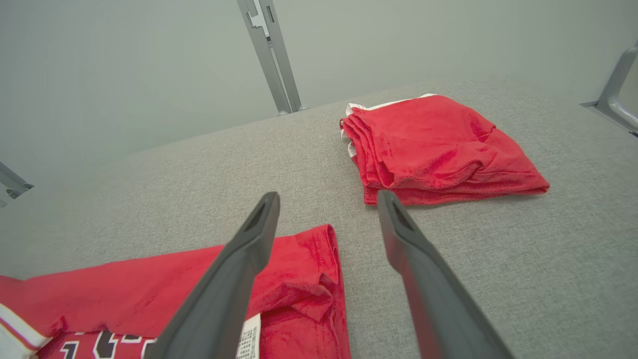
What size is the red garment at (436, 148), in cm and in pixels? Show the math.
Physical size: about 15.3 cm
Opposite edges: (353, 157), (514, 141)
Size in pixels = sqrt((514 - 353)^2 + (157 - 141)^2) = 162 px
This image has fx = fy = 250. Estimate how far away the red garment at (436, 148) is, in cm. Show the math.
Distance = focal length * physical size / size in pixels = 250 * 15.3 / 162 = 23.6 cm
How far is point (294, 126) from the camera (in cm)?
40.2
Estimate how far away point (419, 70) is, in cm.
69.4
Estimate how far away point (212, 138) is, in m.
0.445
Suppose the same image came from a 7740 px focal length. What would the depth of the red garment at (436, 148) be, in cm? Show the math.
Distance = focal length * physical size / size in pixels = 7740 * 15.3 / 162 = 731.0 cm
